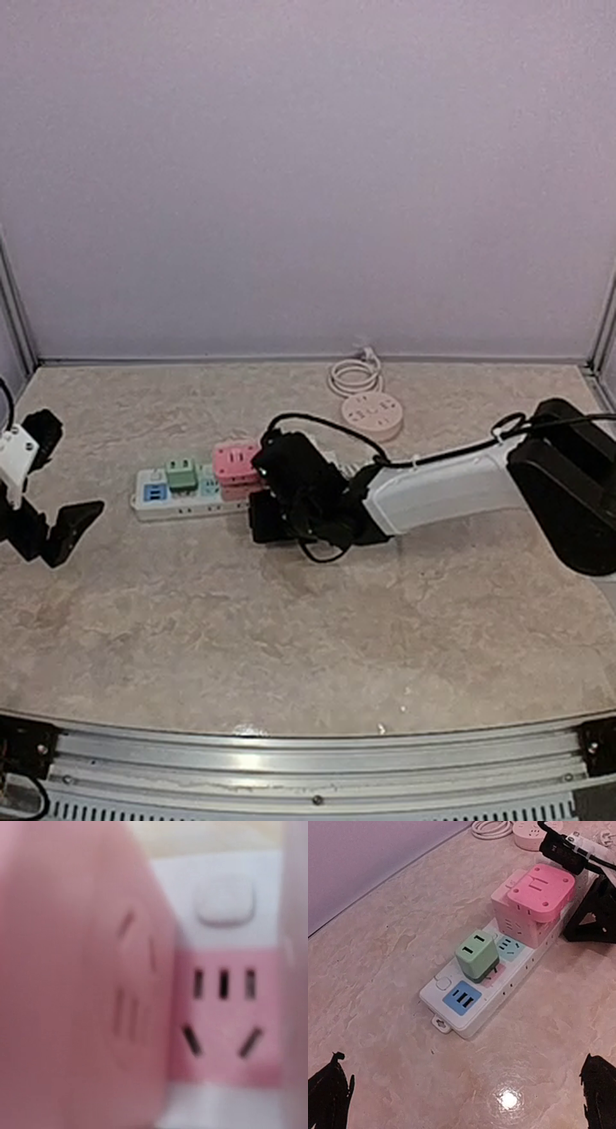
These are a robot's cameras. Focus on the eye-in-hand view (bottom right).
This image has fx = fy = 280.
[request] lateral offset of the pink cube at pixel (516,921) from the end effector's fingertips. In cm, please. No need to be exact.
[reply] That's 6 cm to the right.
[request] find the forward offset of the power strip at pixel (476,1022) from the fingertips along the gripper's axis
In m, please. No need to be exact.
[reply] 0.16 m forward.
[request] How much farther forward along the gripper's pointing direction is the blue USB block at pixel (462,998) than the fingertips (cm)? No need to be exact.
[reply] Around 18 cm forward.
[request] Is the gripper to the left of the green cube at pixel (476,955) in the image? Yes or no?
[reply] Yes
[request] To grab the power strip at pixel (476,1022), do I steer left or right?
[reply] My answer: right.
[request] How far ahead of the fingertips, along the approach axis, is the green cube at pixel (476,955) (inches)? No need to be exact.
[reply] The green cube at pixel (476,955): 7 in.
